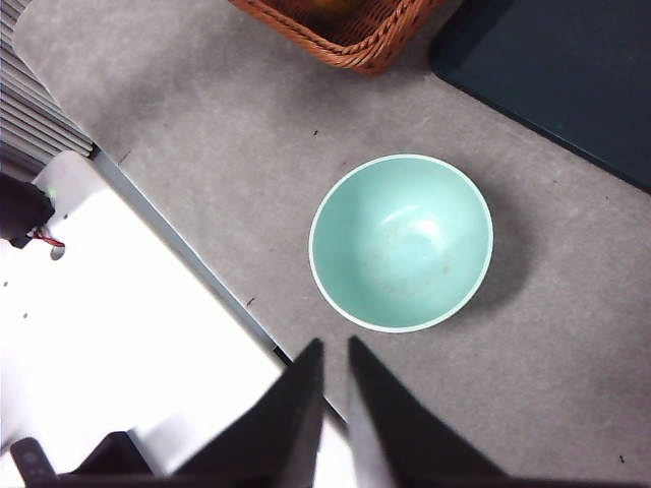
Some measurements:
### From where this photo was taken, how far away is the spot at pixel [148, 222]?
Somewhere near 44 cm.

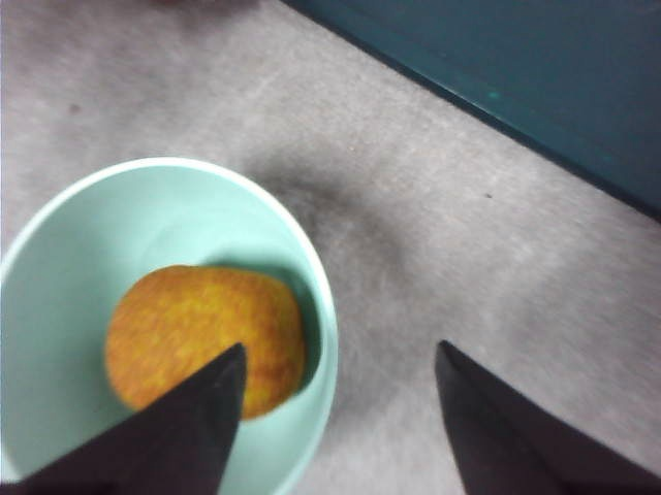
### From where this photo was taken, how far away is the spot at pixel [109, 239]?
Somewhere near 17 cm.

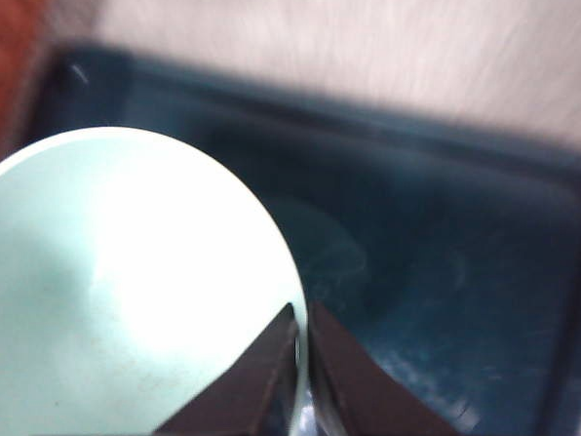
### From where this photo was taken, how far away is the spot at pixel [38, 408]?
Somewhere near 16 cm.

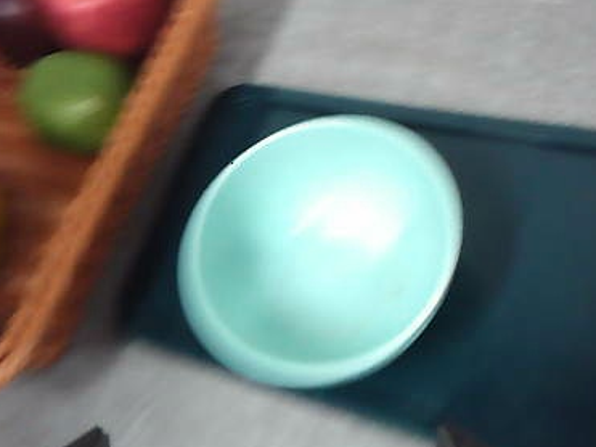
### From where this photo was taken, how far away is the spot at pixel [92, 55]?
Somewhere near 41 cm.

